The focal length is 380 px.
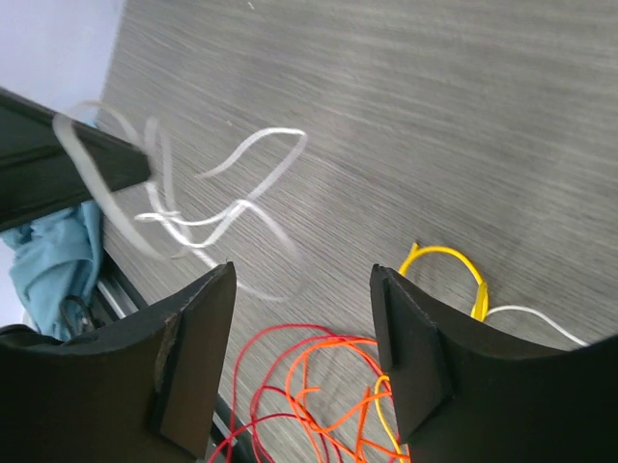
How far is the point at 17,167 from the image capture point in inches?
5.77

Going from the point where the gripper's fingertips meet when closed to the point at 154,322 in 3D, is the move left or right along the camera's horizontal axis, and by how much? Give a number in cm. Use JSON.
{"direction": "left", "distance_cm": 3.3}

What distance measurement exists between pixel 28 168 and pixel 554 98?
24.0 centimetres

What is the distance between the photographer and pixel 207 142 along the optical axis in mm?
354

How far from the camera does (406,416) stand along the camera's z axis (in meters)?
0.100

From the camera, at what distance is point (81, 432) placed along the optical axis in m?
0.056

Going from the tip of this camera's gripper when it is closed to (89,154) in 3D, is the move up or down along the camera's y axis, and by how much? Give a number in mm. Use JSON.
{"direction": "up", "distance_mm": 50}

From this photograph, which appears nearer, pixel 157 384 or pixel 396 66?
pixel 157 384

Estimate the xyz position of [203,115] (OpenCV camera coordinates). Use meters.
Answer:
(-0.102, -0.110, 0.359)

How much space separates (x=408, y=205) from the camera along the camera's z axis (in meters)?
0.230

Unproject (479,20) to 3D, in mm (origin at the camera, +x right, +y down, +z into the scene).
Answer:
(94, -117, 208)

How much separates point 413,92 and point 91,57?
477mm

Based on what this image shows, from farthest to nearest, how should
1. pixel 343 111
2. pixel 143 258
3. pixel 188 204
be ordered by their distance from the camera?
pixel 143 258
pixel 188 204
pixel 343 111

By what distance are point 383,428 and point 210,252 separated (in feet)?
0.669

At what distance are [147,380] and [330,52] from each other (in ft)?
0.844

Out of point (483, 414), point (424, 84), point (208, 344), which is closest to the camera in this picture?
point (483, 414)

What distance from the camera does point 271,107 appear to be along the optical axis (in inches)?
11.95

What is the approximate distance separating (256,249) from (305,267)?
53mm

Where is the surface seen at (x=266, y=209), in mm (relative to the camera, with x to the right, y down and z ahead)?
(-36, -17, 304)

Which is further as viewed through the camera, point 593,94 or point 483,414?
point 593,94

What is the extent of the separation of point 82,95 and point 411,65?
49.8 cm

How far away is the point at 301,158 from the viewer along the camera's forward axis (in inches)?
11.13

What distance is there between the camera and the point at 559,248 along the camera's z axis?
0.598ft

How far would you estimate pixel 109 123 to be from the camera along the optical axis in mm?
477

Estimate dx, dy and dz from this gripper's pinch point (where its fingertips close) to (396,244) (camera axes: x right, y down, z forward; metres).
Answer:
(0.056, -0.010, 0.085)

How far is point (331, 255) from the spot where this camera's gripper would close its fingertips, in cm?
11.6

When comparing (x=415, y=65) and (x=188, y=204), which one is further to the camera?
(x=188, y=204)
